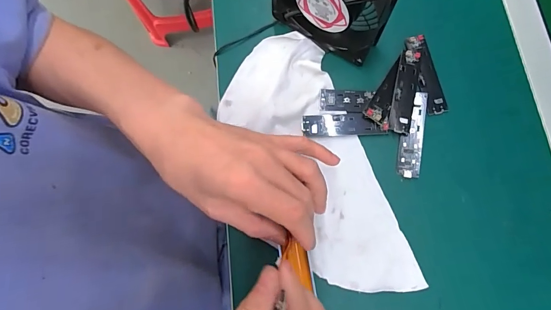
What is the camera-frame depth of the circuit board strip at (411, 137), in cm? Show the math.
Edge pixels: (417, 92), (406, 178)
Actual size across the view ≈ 9.2 cm
Size in the image = √((417 - 406)² + (178 - 92)²) = 87 px
Focal length ≈ 340 px
Distance = focal length × actual size / size in the image = 340 × 9.2 / 87 = 36.0 cm
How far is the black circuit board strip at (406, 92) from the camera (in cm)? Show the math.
Edge pixels: (413, 50), (397, 134)
Actual size across the view ≈ 9.2 cm
Size in the image = √((413 - 397)² + (134 - 50)²) = 86 px
Distance = focal length × actual size / size in the image = 340 × 9.2 / 86 = 36.4 cm
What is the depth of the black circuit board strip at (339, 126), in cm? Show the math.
Edge pixels: (301, 129), (385, 129)
Actual size across the view ≈ 8.8 cm
Size in the image = 385 - 301 = 84 px
Distance = focal length × actual size / size in the image = 340 × 8.8 / 84 = 35.6 cm
